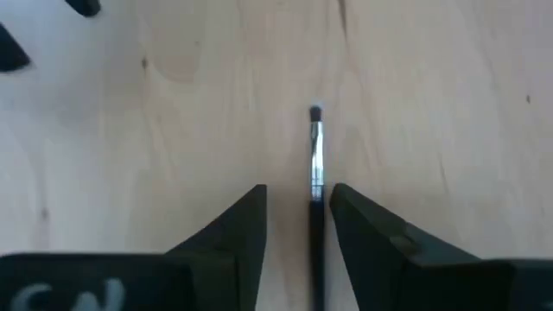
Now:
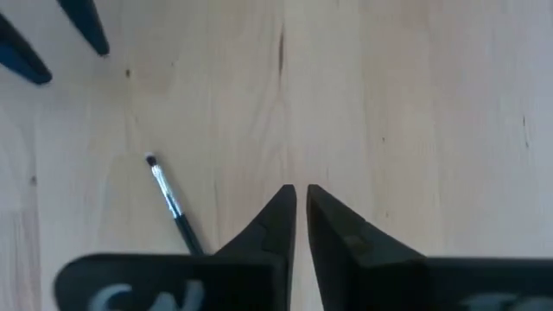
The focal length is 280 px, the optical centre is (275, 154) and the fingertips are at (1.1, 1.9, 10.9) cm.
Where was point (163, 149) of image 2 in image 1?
[195, 154]
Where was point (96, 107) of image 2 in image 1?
[109, 113]
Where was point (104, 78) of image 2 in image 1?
[116, 75]
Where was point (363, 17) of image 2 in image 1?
out of view
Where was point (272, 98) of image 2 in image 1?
[339, 62]
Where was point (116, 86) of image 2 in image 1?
[131, 84]
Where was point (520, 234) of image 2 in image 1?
out of view
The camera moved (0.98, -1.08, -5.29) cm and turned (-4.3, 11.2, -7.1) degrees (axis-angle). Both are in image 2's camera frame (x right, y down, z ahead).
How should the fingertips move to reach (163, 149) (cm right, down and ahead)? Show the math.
Same point in image 1: (195, 154)
Lens distortion: small
Without the rotation = (195, 154) rotated by (4.3, -11.2, 7.1) degrees = (133, 118)
Disparity in y = 118 − 149 = -31 px
Pixels from centre = 118 − 154 = -36 px
Depth = (focal length × move down − pixels from centre × move ahead) ÷ disparity = (280 × (-1.08) − (-36) × (-5.29)) ÷ (-31) = (-302.4 − 190.44) ÷ (-31) = -492.84 ÷ (-31) = 15.9 cm
Right of the camera = (x − centre x) × depth ÷ focal length = (163 − 275) × 15.9 ÷ 280 = -6.4 cm
Down from the camera = (y − centre y) × depth ÷ focal length = (149 − 154) × 15.9 ÷ 280 = -0.3 cm
Offset = (right, down, depth) − fingertips = (-6.4, -0.3, 15.9) − (1.1, 1.9, 10.9) = (-7.5, -2.2, 5.0) cm
If I closed now, would that point be between the fingertips? no
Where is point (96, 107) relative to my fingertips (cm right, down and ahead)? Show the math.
Same point in image 1: (109, 113)
Lens distortion: small
Without the rotation = (109, 113) rotated by (4.3, -11.2, 7.1) degrees = (29, 55)
Disparity in x = 29 − 96 = -67 px
Pixels from centre = 29 − 275 = -246 px
Depth = (focal length × move right − pixels from centre × move ahead) ÷ disparity = (280 × 0.98 − (-246) × (-5.29)) ÷ (-67) = (274.4 − 1301.34) ÷ (-67) = -1026.94 ÷ (-67) = 15.3 cm
Right of the camera = (x − centre x) × depth ÷ focal length = (96 − 275) × 15.3 ÷ 280 = -9.8 cm
Down from the camera = (y − centre y) × depth ÷ focal length = (107 − 154) × 15.3 ÷ 280 = -2.6 cm
Offset = (right, down, depth) − fingertips = (-9.8, -2.6, 15.3) − (1.1, 1.9, 10.9) = (-10.9, -4.5, 4.4) cm
If I closed now, would that point be between the fingertips? no
